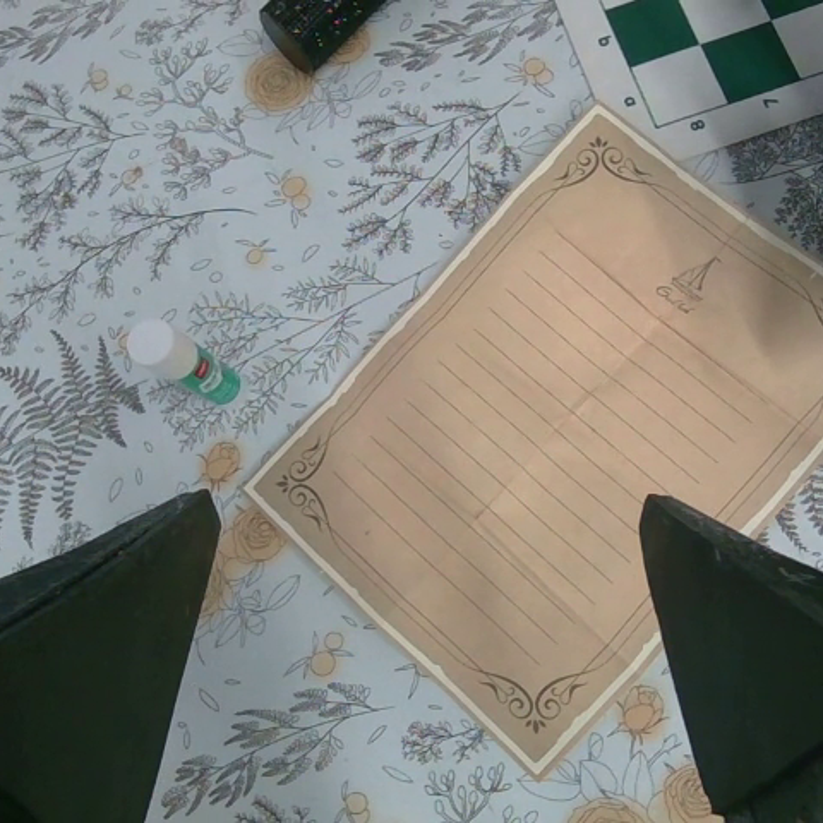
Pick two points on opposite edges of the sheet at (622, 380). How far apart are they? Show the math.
Real span ≈ 25.2 cm
Endpoints: (393, 634), (760, 229)
Span in pixels = √((760 - 393)² + (634 - 229)²) = 547 px
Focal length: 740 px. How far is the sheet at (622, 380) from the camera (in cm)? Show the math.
Depth = focal length × real span / span in pixels = 740 × 25.2 / 547 = 34.1 cm
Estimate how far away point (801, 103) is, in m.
0.356
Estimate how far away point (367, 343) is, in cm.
35.9
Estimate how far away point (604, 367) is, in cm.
34.0
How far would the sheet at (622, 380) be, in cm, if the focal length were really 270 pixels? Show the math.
Depth = focal length × real span / span in pixels = 270 × 25.2 / 547 = 12.4 cm
